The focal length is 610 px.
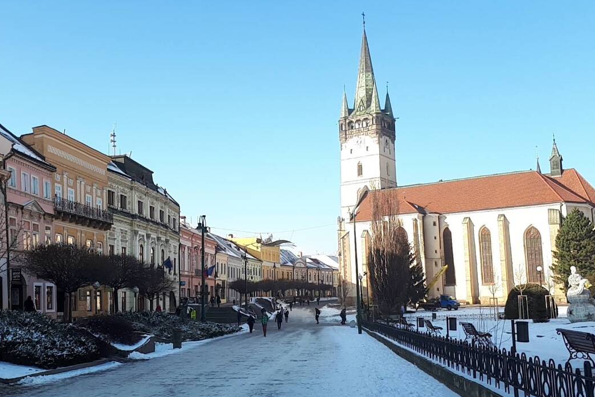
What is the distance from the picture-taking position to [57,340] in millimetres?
17984

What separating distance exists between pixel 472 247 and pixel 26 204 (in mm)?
58247

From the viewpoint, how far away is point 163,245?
56020 millimetres

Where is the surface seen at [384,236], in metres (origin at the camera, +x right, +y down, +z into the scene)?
(8.03, 3.54, 56.35)

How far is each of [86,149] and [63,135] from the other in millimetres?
2849

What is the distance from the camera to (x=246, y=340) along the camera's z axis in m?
31.7

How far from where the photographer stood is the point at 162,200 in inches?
2222

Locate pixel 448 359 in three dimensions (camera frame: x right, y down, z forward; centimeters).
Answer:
(350, 373, 1408)

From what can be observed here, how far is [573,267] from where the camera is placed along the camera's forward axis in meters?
33.6

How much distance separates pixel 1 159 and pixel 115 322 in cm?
1314

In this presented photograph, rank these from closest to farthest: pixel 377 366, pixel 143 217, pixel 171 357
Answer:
pixel 377 366 → pixel 171 357 → pixel 143 217

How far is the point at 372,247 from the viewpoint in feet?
183

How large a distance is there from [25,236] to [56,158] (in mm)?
6625

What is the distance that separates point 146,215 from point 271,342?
83.3ft

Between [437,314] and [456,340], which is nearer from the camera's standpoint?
[456,340]

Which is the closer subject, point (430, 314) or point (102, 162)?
point (102, 162)

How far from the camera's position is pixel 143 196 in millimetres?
51152

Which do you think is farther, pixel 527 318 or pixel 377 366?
pixel 527 318

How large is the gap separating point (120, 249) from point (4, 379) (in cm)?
3166

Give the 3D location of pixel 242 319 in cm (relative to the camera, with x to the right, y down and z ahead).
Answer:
(-480, 1054, 5267)

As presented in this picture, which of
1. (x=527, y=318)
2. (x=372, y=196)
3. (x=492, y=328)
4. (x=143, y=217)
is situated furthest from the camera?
(x=372, y=196)

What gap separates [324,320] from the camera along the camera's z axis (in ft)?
186

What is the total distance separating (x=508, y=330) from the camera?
30258 mm
